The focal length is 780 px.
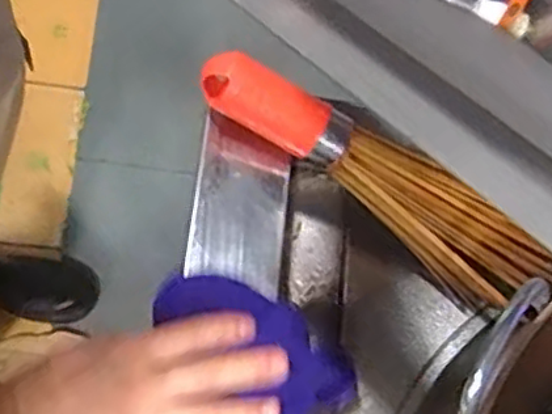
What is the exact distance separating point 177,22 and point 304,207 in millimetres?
1189

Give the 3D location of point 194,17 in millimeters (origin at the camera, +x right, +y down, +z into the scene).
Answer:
(-183, -427, 1749)

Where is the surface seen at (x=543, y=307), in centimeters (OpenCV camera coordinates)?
(15.8, 5.9, 46.6)

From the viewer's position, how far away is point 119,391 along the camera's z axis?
0.490 m

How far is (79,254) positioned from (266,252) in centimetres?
87.4

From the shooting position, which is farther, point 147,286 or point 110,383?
point 147,286

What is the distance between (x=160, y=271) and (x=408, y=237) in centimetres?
84.2

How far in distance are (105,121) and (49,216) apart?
0.705ft

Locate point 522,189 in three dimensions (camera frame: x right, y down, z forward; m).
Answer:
(0.083, -0.006, 0.267)

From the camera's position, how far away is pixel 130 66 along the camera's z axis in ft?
5.008

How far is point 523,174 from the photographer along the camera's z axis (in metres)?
0.271

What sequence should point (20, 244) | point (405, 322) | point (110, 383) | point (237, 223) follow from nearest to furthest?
point (110, 383) → point (237, 223) → point (405, 322) → point (20, 244)

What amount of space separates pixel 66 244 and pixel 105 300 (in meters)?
0.125

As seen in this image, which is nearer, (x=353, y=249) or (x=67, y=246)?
(x=353, y=249)

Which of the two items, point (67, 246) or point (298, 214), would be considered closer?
point (298, 214)

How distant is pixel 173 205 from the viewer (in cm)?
142.0

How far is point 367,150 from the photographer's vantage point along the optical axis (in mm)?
572

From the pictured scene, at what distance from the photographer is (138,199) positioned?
141.7 centimetres

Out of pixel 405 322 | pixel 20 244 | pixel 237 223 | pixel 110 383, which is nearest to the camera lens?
pixel 110 383

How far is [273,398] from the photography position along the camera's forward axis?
0.510 meters

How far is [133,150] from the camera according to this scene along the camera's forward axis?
4.749ft

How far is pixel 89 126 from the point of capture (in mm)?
1451

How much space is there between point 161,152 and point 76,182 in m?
0.167
